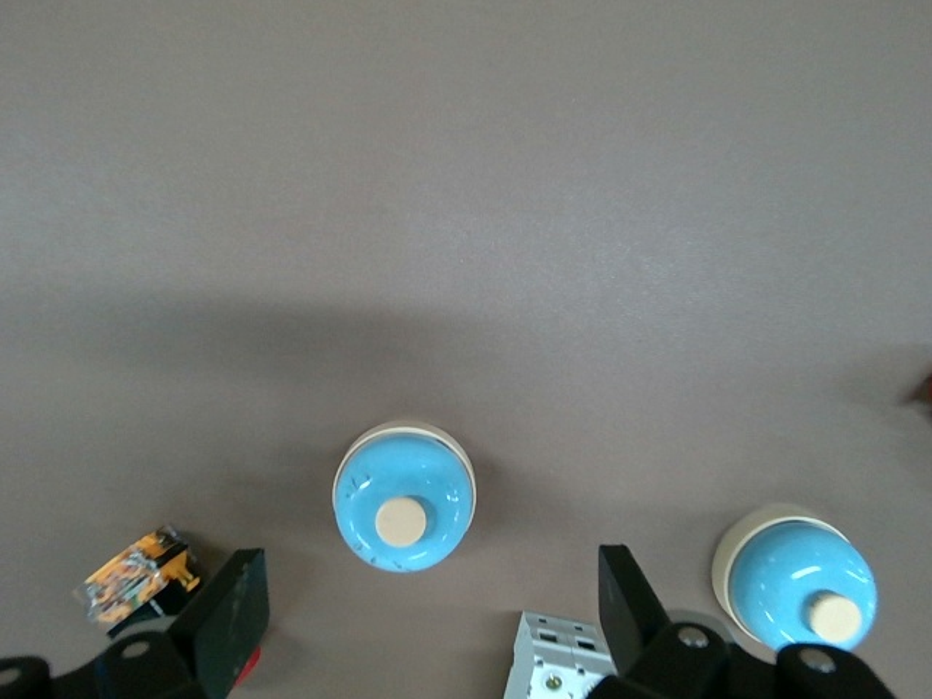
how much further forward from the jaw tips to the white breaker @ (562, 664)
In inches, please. 2.3 inches
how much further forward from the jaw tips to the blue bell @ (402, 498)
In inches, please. 2.4 inches
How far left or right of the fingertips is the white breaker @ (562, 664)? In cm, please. Right 5.0 centimetres
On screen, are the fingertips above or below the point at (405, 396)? Below
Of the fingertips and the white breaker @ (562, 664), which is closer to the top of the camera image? The fingertips
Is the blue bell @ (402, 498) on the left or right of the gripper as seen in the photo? Left
